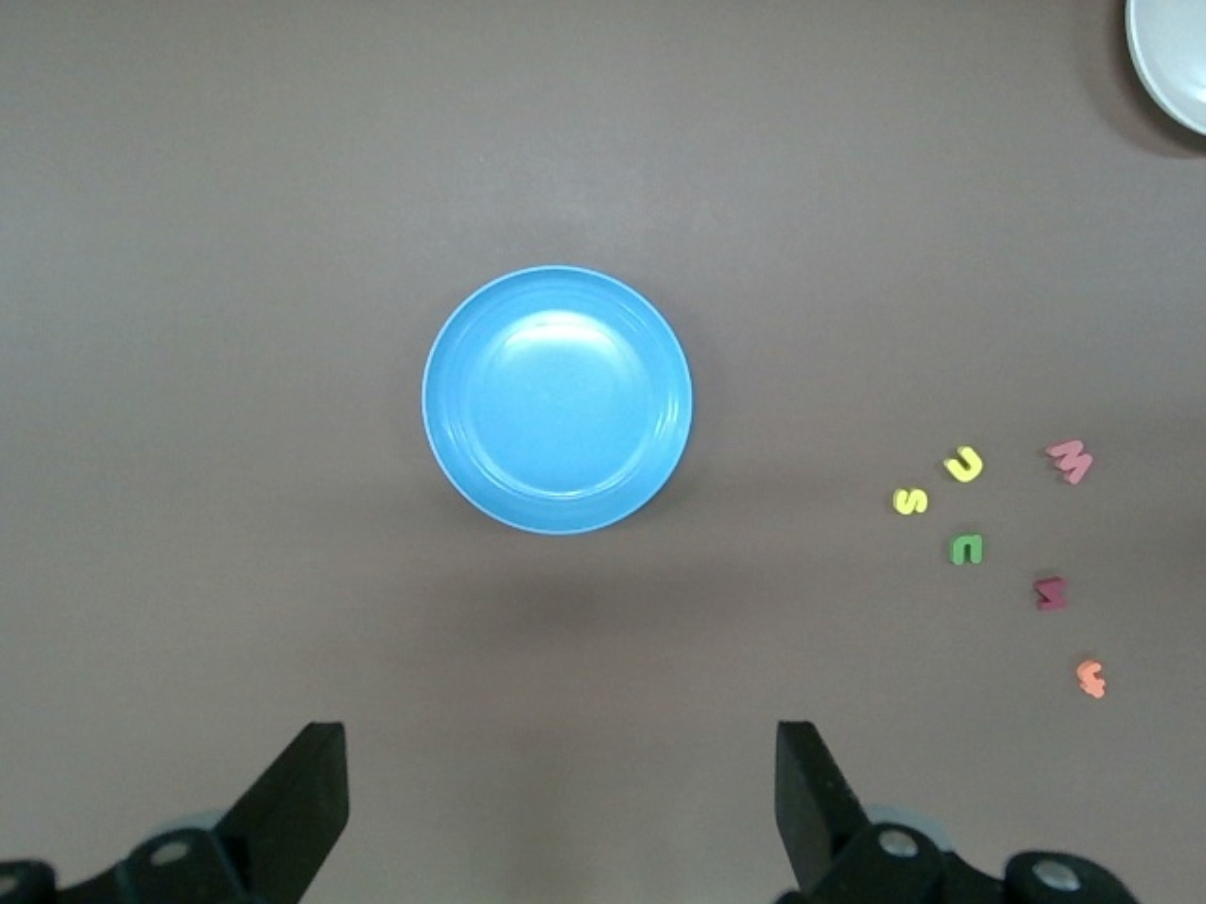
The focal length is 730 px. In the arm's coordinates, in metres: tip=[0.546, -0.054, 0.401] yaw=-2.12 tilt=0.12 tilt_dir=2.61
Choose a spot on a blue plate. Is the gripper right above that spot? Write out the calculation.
Blue plate: pixel (558, 377)
Where the gripper would land: (593, 435)
Gap right in the picture ≈ -0.026 m
Gap up in the picture ≈ 0.044 m
Picture right, in the arm's axes = (cos(yaw), sin(yaw)) = (cos(-2.12), sin(-2.12)) = (-0.522, -0.853)
Picture up, in the arm's axes = (-sin(yaw), cos(yaw)) = (0.853, -0.522)
Move = gap right × picture right + gap up × picture up = -0.026 × (-0.522, -0.853) + 0.044 × (0.853, -0.522) = (0.051, -0.001) m
New position = tip + move = (0.546, -0.054) + (0.051, -0.001) = (0.597, -0.055) m
Length of the move = √(0.051² + (-0.001)²) = 0.051 m
Lined up (within 0.02 m)? 0.051 ≥ 0.02, so no
